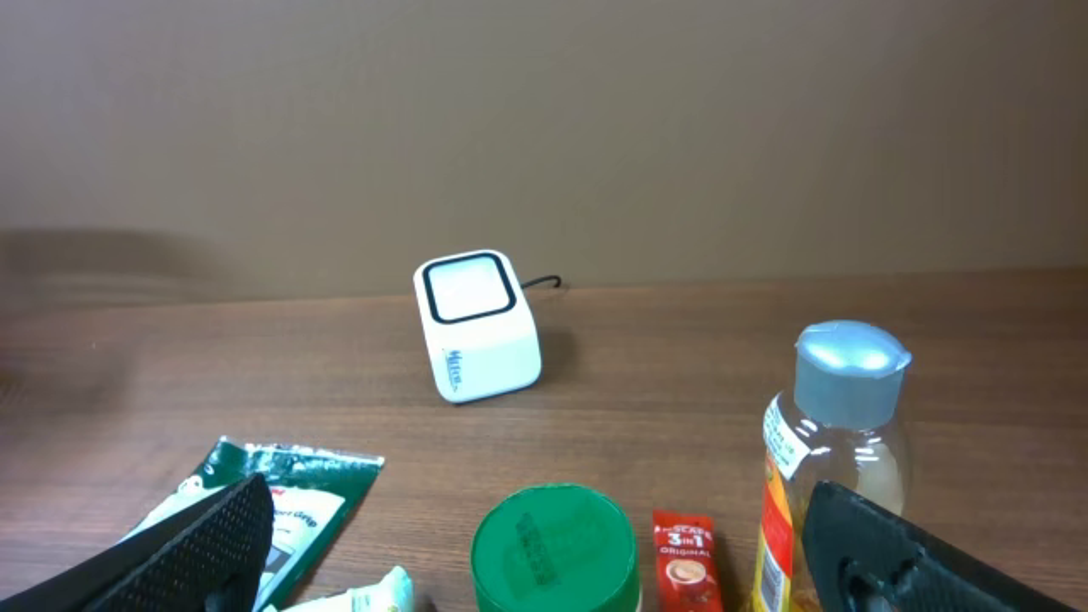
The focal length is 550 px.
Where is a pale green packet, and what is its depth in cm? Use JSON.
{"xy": [318, 478], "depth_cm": 38.4}
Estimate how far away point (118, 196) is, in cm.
68.9
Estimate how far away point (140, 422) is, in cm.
48.5
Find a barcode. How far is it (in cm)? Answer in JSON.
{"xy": [772, 575], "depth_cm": 22.2}
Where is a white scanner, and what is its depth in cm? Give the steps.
Pixel: (473, 306)
Edge pixels: (426, 335), (529, 313)
Apparent span = √((529 − 426)² + (335 − 313)²) = 105 px
Actual span ≈ 8.4 cm
Distance = focal length × actual span ÷ apparent span = 550 × 8.4 ÷ 105 = 44.0 cm
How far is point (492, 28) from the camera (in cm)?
53.3
